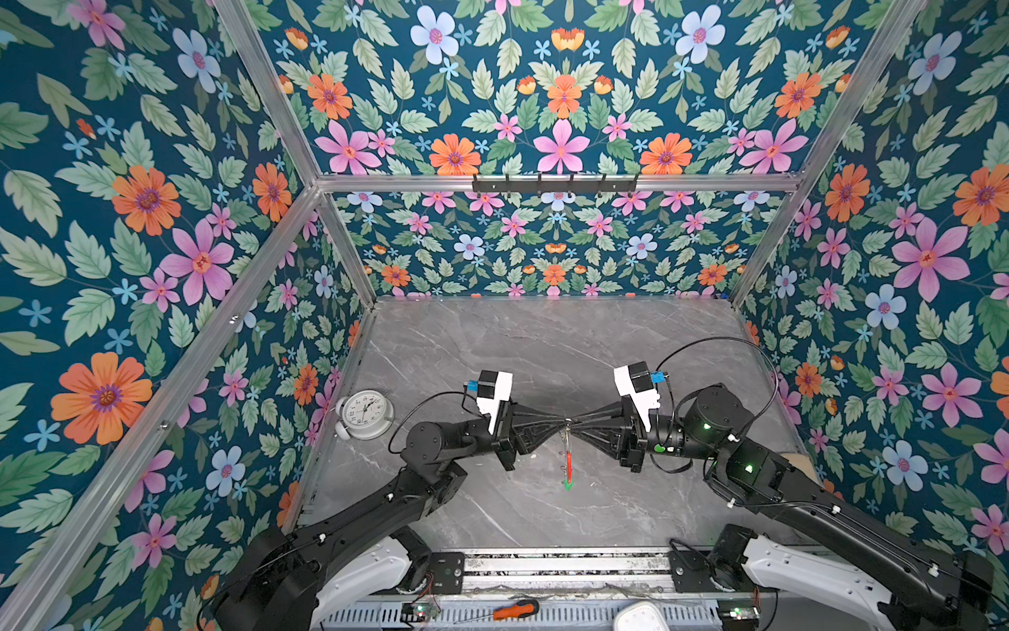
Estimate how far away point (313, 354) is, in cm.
99.7
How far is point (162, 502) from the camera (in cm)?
59.0
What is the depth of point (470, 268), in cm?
118.6
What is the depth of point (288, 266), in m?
0.88
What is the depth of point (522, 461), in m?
0.90
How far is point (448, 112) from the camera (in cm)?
83.3
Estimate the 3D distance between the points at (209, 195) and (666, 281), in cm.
113.5
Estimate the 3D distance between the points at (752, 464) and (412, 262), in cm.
100.6
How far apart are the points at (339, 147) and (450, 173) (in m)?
0.25
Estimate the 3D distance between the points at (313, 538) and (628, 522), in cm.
61.1
